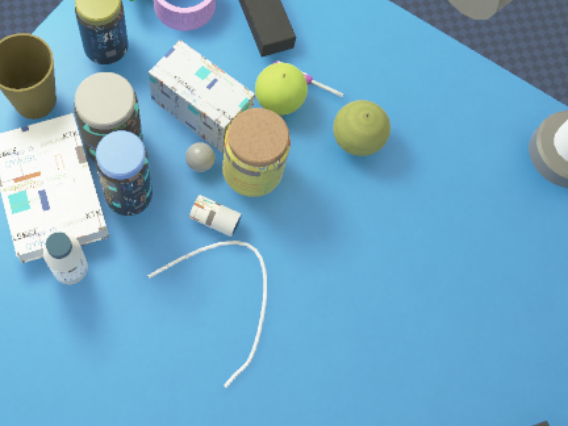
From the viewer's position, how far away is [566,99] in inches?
88.58

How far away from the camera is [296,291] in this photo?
1.070 m

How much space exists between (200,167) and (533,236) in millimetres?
448

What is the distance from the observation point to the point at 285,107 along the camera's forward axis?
1.106 meters

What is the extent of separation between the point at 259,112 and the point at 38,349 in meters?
0.406

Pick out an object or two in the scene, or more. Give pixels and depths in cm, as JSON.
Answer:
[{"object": "jar", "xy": [101, 23], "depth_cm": 104.6}, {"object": "book", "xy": [46, 186], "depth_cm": 104.2}]

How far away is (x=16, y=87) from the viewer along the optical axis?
1.107 metres

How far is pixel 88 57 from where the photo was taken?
1.138 meters

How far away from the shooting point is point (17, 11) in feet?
7.127

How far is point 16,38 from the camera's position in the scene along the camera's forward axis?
1.033m

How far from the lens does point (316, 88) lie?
1.170m

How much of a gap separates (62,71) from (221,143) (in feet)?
0.852

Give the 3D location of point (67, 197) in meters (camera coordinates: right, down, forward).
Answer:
(-0.280, -0.019, 1.040)

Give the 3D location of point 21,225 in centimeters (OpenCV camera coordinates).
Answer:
(-33.5, 1.7, 102.1)
